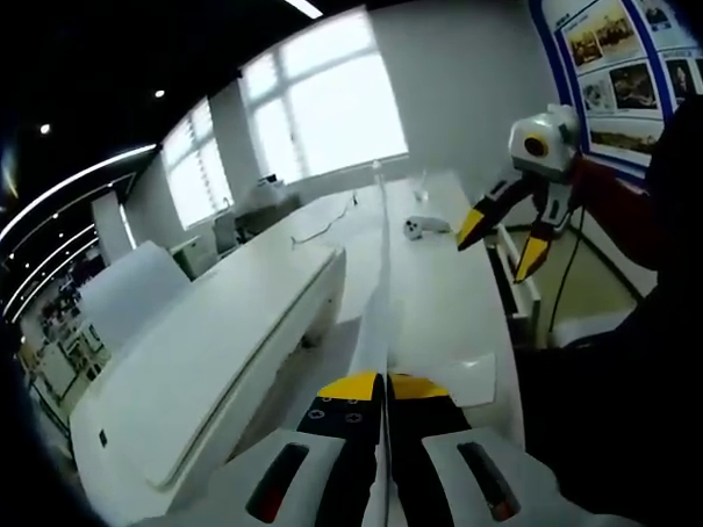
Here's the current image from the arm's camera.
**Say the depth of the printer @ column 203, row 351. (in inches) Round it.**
Estimated at 8 in.

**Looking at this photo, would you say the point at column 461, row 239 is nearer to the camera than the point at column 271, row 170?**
yes

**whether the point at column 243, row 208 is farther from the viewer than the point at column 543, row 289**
yes

